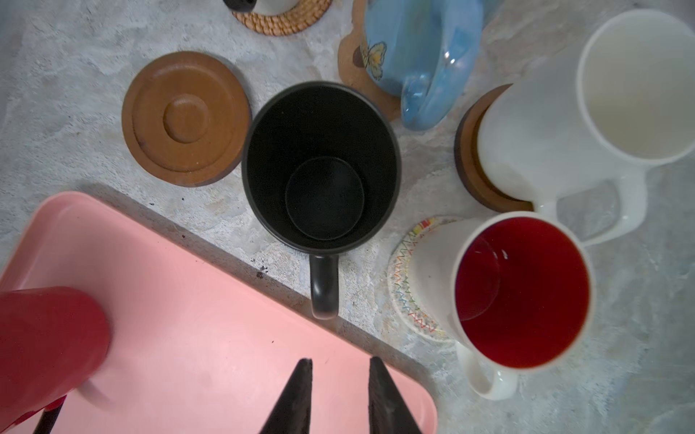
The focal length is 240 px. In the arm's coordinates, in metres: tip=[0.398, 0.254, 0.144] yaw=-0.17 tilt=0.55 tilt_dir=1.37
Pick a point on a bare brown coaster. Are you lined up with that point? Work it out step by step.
Bare brown coaster: at (186, 113)
Spot straight below the gripper: (330, 305)
Error right in the picture ≈ -0.127 m
Error up in the picture ≈ 0.161 m
Picture right, in the arm's axes = (cos(yaw), sin(yaw)) = (cos(-0.17), sin(-0.17)) = (0.986, -0.169)
Picture up, in the arm's axes = (-sin(yaw), cos(yaw)) = (0.169, 0.986)
Move = error right * picture right + error up * picture up = -0.127 * (0.986, -0.169) + 0.161 * (0.169, 0.986) = (-0.098, 0.180) m
Target = tip + move = (0.398, 0.254) + (-0.098, 0.180) = (0.300, 0.434) m
Length of the move = sqrt((-0.098)^2 + 0.180^2) = 0.205 m
Lined up (within 0.02 m)? 0.205 >= 0.02, so no
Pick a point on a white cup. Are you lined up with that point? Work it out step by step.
White cup: at (570, 142)
Spot straight below the gripper: (330, 305)
Error right in the picture ≈ 0.142 m
Error up in the picture ≈ 0.103 m
Picture right, in the arm's axes = (cos(yaw), sin(yaw)) = (cos(-0.17), sin(-0.17)) = (0.986, -0.169)
Picture up, in the arm's axes = (-sin(yaw), cos(yaw)) = (0.169, 0.986)
Move = error right * picture right + error up * picture up = 0.142 * (0.986, -0.169) + 0.103 * (0.169, 0.986) = (0.157, 0.078) m
Target = tip + move = (0.398, 0.254) + (0.157, 0.078) = (0.555, 0.332) m
Length of the move = sqrt(0.157^2 + 0.078^2) = 0.175 m
Lined up (within 0.02 m)? 0.175 >= 0.02, so no
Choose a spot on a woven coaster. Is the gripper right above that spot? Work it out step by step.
Woven coaster: at (283, 24)
Spot straight below the gripper: (330, 305)
Error right in the picture ≈ -0.041 m
Error up in the picture ≈ 0.239 m
Picture right, in the arm's axes = (cos(yaw), sin(yaw)) = (cos(-0.17), sin(-0.17)) = (0.986, -0.169)
Picture up, in the arm's axes = (-sin(yaw), cos(yaw)) = (0.169, 0.986)
Move = error right * picture right + error up * picture up = -0.041 * (0.986, -0.169) + 0.239 * (0.169, 0.986) = (0.000, 0.243) m
Target = tip + move = (0.398, 0.254) + (0.000, 0.243) = (0.398, 0.497) m
Length of the move = sqrt(0.000^2 + 0.243^2) = 0.243 m
Lined up (within 0.02 m)? 0.243 >= 0.02, so no
